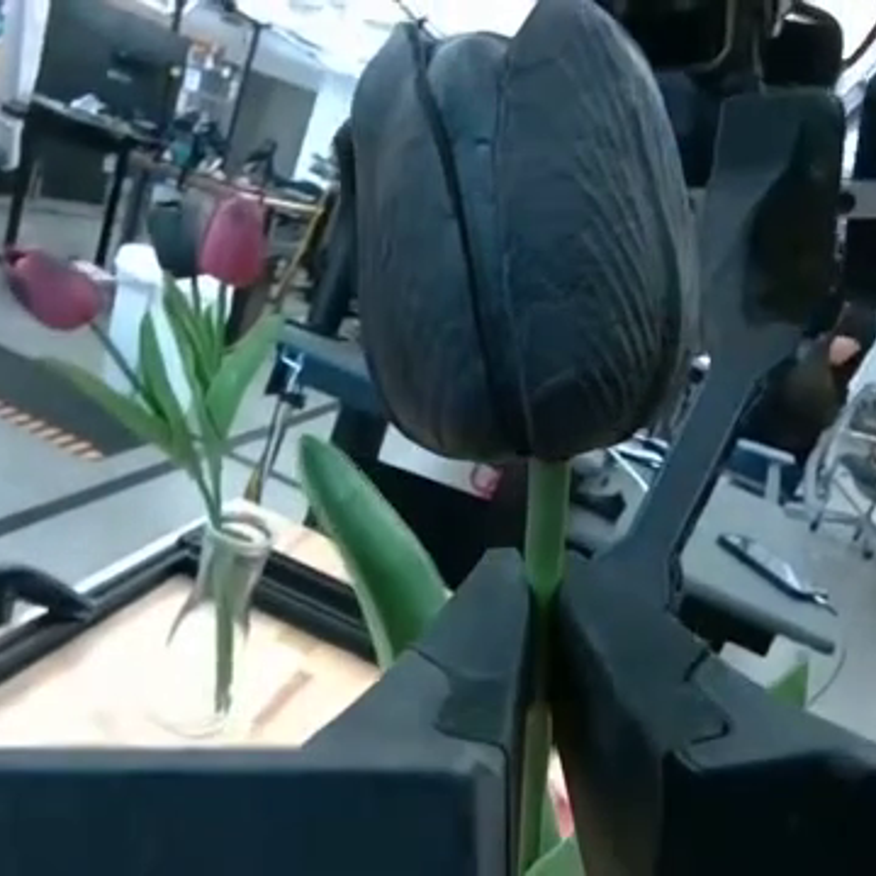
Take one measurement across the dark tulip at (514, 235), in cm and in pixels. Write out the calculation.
Physical size ≈ 3.7 cm
Edges: (360, 255), (690, 213)
Size in the image = √((690 − 360)² + (255 − 213)²) = 333 px
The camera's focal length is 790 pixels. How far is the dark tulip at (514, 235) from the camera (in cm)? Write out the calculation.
Depth = focal length × physical size ÷ size in the image = 790 × 3.7 ÷ 333 = 8.8 cm
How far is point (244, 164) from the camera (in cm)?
501.2
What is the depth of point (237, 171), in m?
5.012
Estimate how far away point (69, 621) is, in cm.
54.8
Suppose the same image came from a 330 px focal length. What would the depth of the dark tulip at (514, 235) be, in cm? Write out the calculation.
Depth = focal length × physical size ÷ size in the image = 330 × 3.7 ÷ 333 = 3.7 cm
